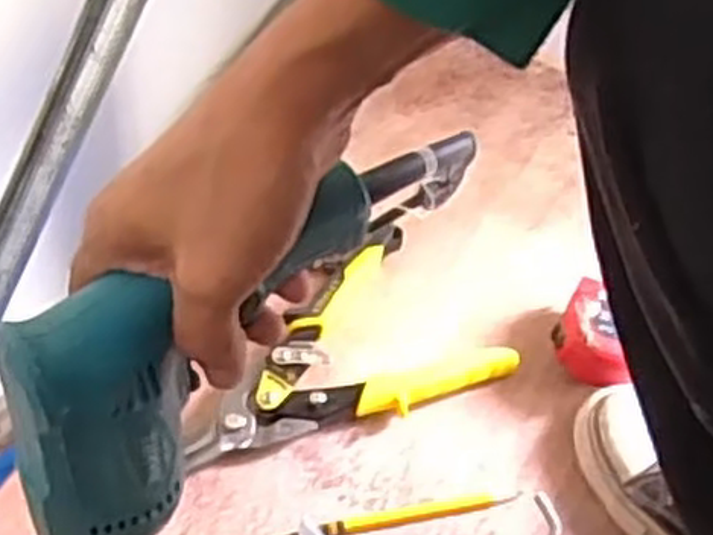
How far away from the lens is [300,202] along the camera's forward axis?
40.1 cm

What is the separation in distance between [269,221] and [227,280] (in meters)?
0.027

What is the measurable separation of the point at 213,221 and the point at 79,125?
51.2 centimetres

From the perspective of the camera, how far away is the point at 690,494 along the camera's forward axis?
1.760 ft

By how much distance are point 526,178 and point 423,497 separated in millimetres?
275

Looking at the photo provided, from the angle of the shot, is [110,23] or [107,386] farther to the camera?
[110,23]

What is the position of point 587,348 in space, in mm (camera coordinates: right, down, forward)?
(151, 53, 706)

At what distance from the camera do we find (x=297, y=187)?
0.397 metres

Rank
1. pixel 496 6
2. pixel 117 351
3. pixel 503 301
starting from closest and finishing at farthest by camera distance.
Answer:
1. pixel 496 6
2. pixel 117 351
3. pixel 503 301

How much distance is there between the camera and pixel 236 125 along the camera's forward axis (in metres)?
0.384

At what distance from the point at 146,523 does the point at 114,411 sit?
0.086 m

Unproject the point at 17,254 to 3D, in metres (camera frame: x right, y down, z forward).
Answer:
(-0.298, -0.011, 0.920)

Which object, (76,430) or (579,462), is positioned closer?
(76,430)

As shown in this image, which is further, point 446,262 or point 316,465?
point 446,262

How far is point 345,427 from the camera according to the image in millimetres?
684

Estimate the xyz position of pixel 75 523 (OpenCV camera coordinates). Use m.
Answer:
(-0.125, 0.114, 0.468)

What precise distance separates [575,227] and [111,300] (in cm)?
46.9

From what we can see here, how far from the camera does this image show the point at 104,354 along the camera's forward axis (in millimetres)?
413

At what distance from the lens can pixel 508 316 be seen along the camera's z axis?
0.754 meters

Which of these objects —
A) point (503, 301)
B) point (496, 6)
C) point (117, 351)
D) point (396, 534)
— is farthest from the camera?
point (503, 301)

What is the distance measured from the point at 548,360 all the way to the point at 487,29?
38.8 centimetres

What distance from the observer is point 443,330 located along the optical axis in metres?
0.745

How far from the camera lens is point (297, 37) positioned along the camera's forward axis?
37.5cm
